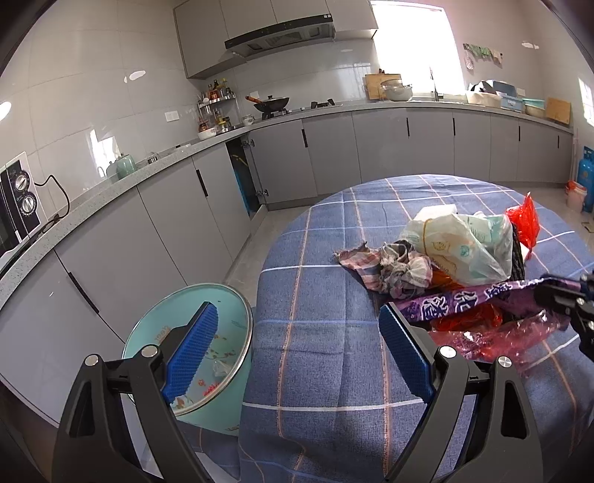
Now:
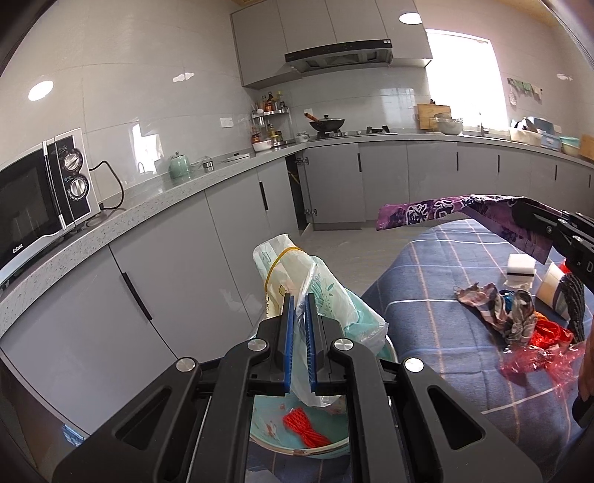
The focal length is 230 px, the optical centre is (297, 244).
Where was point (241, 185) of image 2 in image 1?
[176, 176]
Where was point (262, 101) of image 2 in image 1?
[208, 90]
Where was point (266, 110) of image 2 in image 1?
[211, 99]
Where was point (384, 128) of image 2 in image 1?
[330, 102]
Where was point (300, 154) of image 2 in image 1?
[245, 137]
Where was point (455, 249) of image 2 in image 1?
[360, 209]
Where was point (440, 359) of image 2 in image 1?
[287, 332]
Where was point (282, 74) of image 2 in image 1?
[225, 61]
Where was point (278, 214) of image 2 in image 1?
[222, 199]
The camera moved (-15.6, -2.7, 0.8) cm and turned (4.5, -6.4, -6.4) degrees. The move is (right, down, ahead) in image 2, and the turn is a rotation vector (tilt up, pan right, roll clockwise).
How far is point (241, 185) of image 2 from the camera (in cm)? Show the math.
Same point in image 1: (176, 176)
Lens distortion: too large to triangulate
Depth: about 92.7 cm
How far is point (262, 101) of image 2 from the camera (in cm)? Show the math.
Same point in image 1: (208, 90)
Lens distortion: too large to triangulate
Depth: about 201.9 cm
